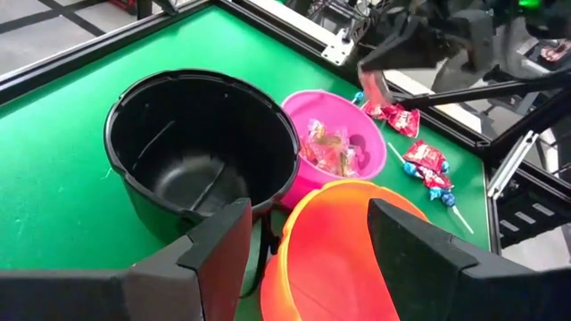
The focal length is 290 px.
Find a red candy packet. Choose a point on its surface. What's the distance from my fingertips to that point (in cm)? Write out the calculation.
Where the fingertips would meet: pixel (314, 213), depth ~ 11.0 cm
Red candy packet: pixel (434, 179), depth ~ 53.2 cm
Ahead = object depth - fingertip depth = 53.2 - 11.0 = 42.2 cm
Right of the fingertips ~ 26.3 cm
Down from the fingertips ~ 1.1 cm
Total distance = sqrt(ahead**2 + right**2 + down**2) = sqrt(42.2**2 + 26.3**2 + 1.1**2) = 49.7 cm
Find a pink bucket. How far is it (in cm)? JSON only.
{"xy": [310, 105], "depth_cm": 40.0}
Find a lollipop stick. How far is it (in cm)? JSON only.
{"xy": [455, 209], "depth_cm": 51.6}
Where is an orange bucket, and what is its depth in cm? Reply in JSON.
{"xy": [324, 282], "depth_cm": 34.2}
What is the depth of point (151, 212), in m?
0.24
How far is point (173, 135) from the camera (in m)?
0.36
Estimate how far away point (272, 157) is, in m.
0.33
